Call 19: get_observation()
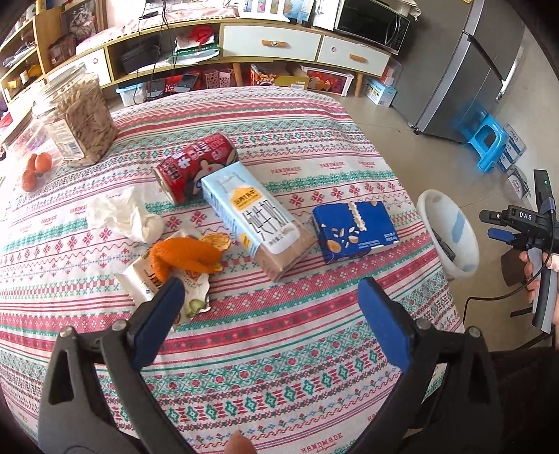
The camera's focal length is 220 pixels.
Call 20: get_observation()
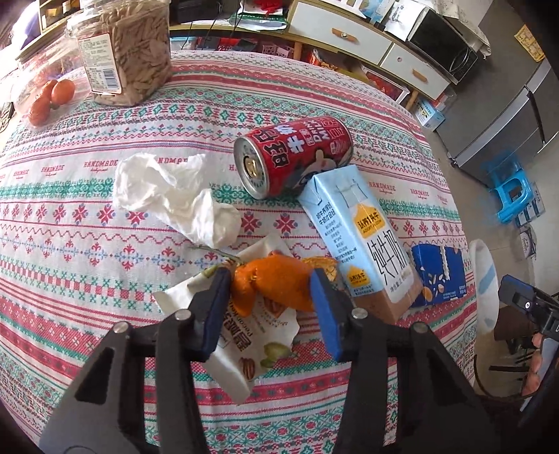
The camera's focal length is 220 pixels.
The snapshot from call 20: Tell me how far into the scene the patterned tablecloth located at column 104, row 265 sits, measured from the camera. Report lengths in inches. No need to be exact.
4 inches

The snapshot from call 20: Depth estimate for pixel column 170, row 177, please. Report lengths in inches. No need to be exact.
4 inches

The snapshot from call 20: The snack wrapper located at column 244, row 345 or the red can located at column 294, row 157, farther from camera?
the red can

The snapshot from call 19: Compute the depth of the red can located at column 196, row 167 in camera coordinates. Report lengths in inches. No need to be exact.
8 inches

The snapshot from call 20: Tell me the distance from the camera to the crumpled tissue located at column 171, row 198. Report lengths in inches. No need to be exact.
4 inches

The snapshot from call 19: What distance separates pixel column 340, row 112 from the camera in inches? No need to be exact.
15 inches

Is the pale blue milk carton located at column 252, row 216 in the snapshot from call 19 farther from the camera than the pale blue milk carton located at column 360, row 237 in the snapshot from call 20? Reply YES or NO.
YES

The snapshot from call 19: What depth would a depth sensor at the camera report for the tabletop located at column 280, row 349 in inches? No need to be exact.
6 inches

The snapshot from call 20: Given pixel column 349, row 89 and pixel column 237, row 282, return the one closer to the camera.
pixel column 237, row 282

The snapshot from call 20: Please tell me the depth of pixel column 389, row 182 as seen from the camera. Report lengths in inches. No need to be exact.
9 inches

